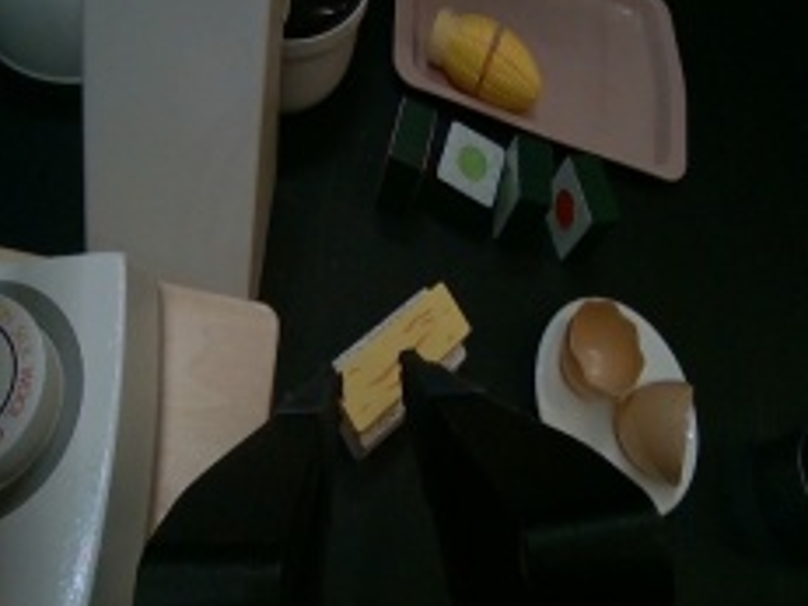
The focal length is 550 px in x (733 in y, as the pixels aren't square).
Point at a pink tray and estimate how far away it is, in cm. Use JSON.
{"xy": [603, 47], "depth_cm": 41.3}
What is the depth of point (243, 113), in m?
0.216
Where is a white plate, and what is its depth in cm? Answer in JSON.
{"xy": [585, 422], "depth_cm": 29.4}
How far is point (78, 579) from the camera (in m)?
0.112
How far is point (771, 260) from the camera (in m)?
0.373
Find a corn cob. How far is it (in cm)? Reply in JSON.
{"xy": [480, 57], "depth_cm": 33.9}
